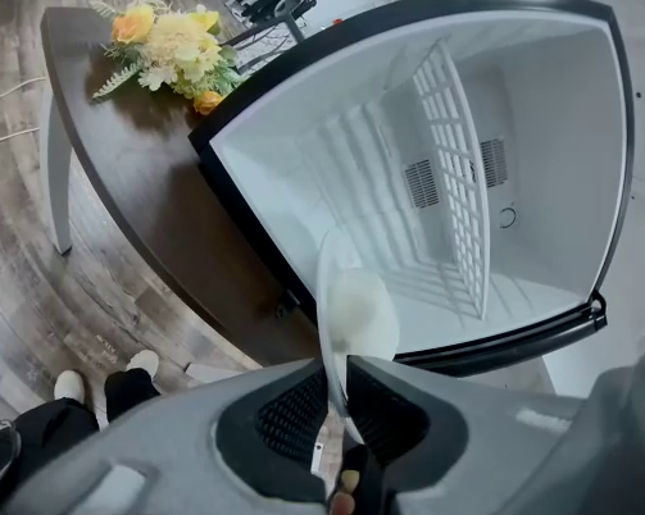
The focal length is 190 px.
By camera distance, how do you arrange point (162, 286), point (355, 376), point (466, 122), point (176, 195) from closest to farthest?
point (355, 376)
point (466, 122)
point (176, 195)
point (162, 286)

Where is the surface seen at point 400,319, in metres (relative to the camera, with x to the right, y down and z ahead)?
(0.145, 0.117, 0.333)

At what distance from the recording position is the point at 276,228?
0.691 ft

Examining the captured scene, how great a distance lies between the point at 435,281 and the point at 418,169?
0.733 ft

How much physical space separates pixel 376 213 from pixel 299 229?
0.201m

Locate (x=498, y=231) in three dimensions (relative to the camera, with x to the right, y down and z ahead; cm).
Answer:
(38.1, -6.1, 32.4)

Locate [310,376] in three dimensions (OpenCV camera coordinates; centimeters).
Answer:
(-0.7, 5.9, 8.7)

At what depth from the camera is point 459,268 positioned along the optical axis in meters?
0.326

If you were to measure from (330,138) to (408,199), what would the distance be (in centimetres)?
18.6

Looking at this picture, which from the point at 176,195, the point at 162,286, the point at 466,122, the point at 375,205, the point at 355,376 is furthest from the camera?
the point at 162,286

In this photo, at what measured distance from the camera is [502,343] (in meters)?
0.209

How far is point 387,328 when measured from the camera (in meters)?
0.142

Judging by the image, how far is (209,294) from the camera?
0.581ft

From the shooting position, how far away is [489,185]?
0.933 feet

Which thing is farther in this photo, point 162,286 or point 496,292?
point 162,286

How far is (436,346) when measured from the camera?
10.22 inches

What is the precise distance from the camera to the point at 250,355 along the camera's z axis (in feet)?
0.682

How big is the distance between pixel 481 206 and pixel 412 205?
0.666 ft

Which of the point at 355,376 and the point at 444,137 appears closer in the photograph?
the point at 355,376

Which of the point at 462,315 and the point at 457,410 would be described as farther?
the point at 462,315

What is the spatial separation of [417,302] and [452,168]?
24.7 cm

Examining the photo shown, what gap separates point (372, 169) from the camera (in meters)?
0.333

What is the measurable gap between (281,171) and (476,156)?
0.221 m
